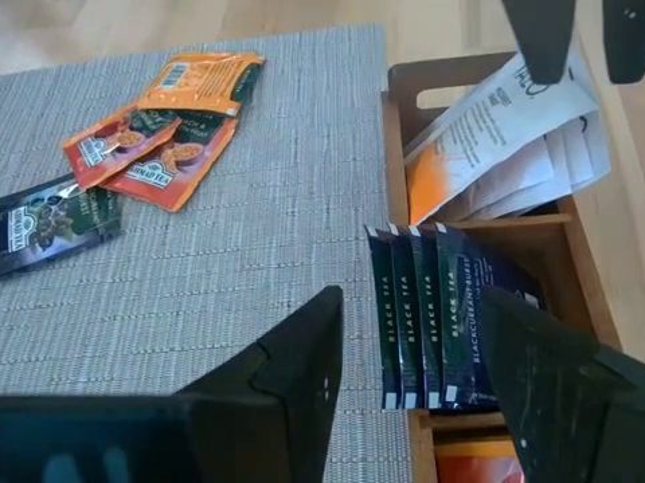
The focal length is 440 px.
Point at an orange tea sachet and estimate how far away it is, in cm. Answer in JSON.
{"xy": [129, 133], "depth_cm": 29.4}
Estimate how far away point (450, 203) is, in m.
0.19
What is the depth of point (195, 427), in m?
0.04
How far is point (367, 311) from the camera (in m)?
0.22
